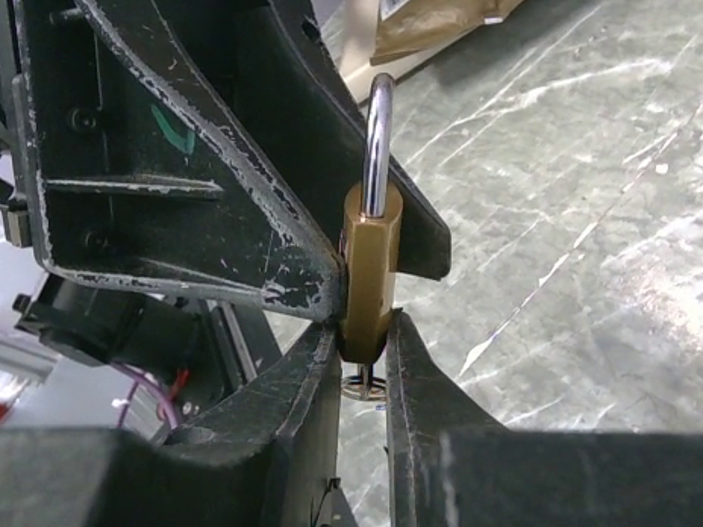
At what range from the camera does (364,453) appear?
35.8cm

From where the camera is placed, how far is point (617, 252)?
29.7cm

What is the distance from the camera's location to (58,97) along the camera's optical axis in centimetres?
14.5

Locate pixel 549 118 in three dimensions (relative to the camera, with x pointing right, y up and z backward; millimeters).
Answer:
(128, 93, -375)

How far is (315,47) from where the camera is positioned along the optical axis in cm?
17.0

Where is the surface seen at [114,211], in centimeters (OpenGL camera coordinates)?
(-6.2, 1.4, -15.8)

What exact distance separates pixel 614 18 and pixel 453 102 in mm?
128

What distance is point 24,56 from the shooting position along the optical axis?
0.458 feet

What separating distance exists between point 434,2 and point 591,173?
0.647 ft

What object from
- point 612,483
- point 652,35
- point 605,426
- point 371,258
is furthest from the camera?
point 652,35

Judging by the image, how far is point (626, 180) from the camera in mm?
312

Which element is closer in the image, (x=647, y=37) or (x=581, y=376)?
(x=581, y=376)

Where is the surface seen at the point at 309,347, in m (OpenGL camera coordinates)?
(-0.008, -0.016, -0.117)

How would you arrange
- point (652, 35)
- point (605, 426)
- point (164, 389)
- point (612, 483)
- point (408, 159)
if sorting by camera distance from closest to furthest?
point (612, 483)
point (605, 426)
point (652, 35)
point (408, 159)
point (164, 389)

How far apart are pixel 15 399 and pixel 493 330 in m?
0.77

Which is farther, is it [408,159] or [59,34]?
[408,159]

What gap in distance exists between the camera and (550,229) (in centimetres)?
33.4

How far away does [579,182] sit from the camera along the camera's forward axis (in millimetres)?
334

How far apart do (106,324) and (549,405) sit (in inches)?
13.66

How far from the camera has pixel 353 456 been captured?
1.192 ft

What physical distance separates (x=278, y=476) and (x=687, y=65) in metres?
0.34

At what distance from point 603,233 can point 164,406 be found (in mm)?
389
